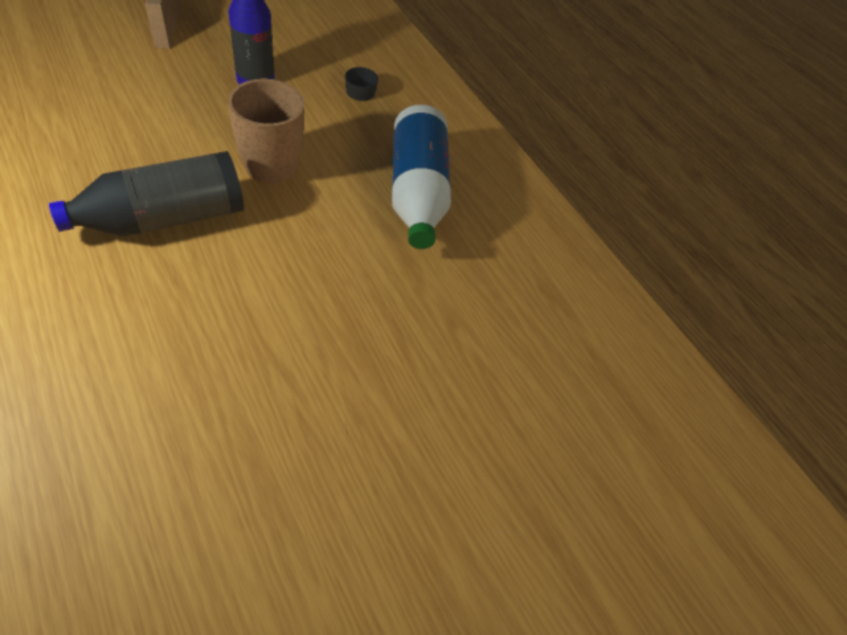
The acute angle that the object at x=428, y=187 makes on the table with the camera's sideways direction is 90 deg.
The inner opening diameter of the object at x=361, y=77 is 4.4 cm.
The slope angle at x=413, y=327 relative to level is 0 deg.
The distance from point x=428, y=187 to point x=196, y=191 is 24.7 cm.
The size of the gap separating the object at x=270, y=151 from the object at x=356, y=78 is 13.6 cm.
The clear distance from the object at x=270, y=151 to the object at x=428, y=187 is 10.9 cm.
